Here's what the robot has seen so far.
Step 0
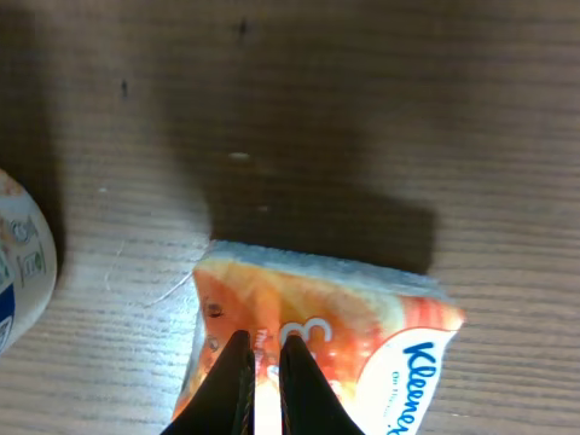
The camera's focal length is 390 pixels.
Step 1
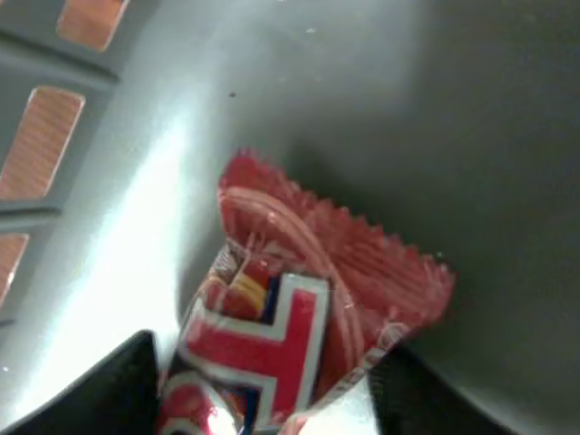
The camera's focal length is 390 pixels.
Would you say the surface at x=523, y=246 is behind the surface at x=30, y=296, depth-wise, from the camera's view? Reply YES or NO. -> NO
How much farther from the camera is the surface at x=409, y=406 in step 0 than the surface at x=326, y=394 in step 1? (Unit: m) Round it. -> 0.03 m
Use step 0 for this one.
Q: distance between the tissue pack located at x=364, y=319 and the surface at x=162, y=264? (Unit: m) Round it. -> 0.07 m
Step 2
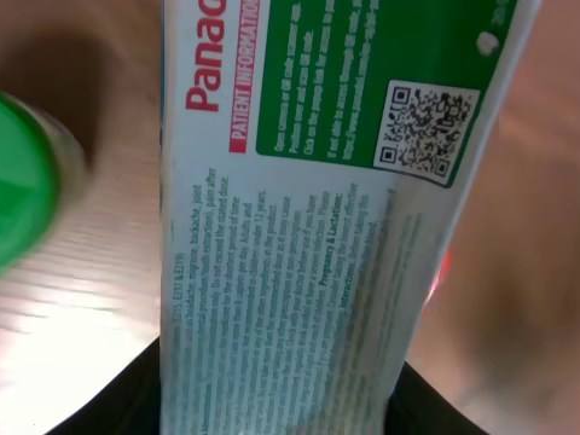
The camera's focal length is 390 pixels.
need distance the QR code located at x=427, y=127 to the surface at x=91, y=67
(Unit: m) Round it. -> 0.19 m
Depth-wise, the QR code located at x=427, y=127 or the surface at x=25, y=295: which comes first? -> The QR code located at x=427, y=127
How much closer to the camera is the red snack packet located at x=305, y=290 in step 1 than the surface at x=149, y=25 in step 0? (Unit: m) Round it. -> 0.03 m
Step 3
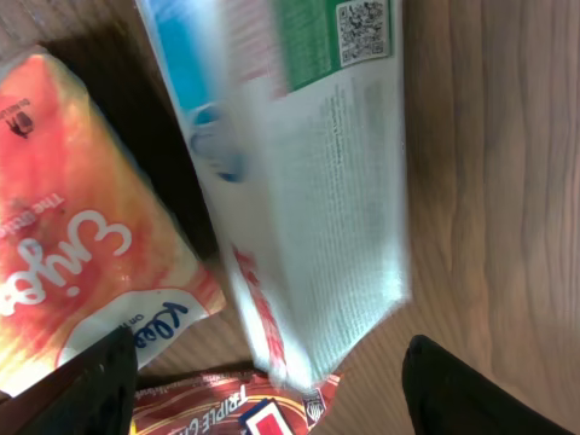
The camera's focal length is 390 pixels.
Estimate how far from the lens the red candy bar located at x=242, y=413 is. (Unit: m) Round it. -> 0.14 m
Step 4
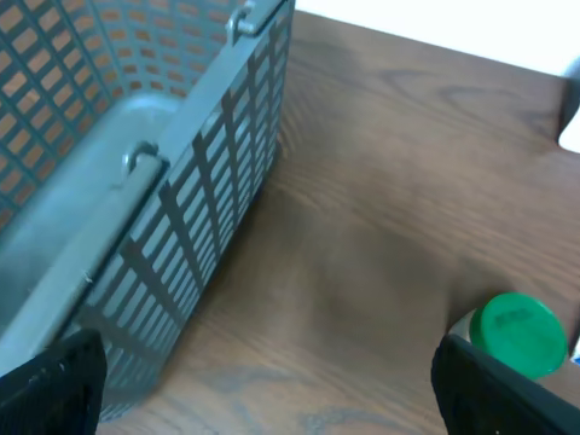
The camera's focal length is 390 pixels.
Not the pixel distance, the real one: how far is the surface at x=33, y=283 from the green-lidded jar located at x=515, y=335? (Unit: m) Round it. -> 0.45 m
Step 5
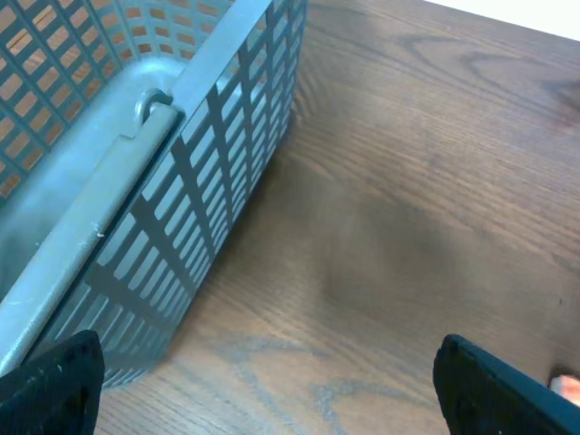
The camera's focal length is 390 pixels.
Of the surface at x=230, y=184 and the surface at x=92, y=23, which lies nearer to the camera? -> The surface at x=230, y=184
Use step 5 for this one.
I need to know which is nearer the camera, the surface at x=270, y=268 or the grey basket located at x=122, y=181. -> The grey basket located at x=122, y=181
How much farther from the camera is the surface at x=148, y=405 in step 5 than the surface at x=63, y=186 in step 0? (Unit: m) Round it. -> 0.24 m
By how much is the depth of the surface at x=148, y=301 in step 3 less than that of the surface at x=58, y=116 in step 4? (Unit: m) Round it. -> 0.33 m
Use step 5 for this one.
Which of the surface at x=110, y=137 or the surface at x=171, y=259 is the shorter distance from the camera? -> The surface at x=171, y=259
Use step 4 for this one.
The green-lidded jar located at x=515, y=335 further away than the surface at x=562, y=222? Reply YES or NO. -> NO
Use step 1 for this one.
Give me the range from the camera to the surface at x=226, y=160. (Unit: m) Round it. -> 0.10 m
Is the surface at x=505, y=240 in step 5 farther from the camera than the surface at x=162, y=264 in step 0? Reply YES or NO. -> YES
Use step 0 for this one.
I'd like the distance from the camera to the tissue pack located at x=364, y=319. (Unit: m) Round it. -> 0.10 m
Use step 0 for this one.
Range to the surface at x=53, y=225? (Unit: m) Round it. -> 0.12 m
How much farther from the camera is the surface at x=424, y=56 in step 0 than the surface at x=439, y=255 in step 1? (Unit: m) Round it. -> 0.02 m
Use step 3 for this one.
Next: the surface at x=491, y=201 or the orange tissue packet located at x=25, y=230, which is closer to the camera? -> The orange tissue packet located at x=25, y=230
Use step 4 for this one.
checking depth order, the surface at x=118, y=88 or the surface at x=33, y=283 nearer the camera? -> The surface at x=33, y=283
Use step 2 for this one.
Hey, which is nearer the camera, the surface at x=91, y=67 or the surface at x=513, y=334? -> The surface at x=91, y=67
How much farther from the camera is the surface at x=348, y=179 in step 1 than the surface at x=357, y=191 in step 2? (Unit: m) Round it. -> 0.02 m
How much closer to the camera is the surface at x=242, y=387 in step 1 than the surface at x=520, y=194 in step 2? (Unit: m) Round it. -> 0.23 m
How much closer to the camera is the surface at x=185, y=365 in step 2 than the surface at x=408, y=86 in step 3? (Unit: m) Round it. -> 0.05 m
